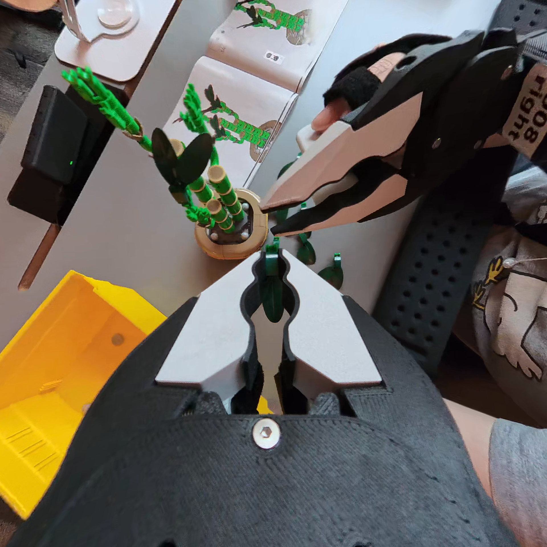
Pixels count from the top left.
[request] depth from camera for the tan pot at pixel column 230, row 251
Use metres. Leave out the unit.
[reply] 0.298
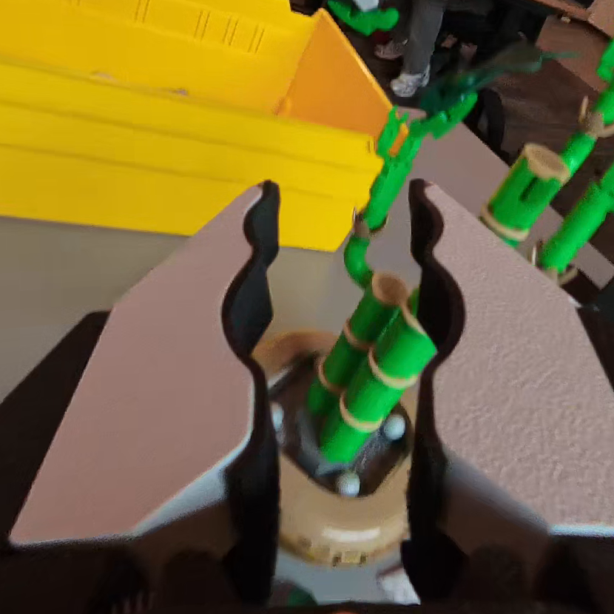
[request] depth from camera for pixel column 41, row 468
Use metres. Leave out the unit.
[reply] 0.075
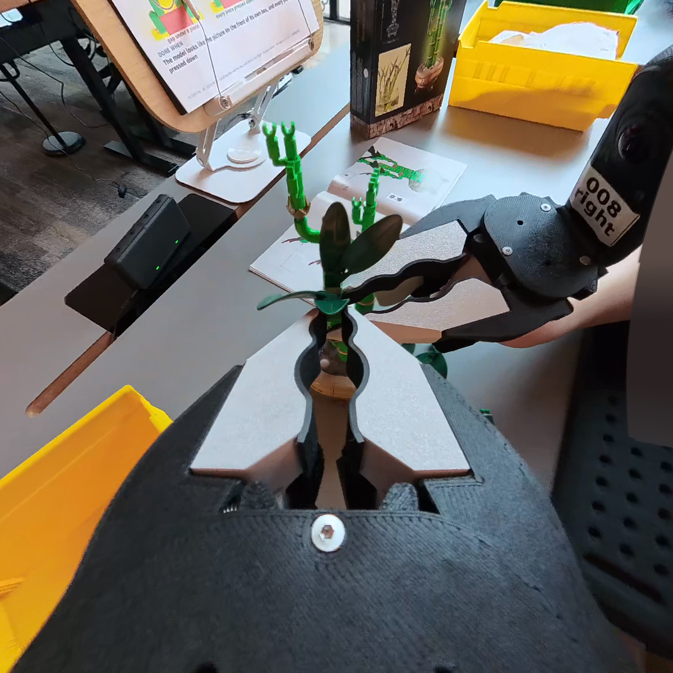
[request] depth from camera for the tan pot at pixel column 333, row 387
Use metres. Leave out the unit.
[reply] 0.265
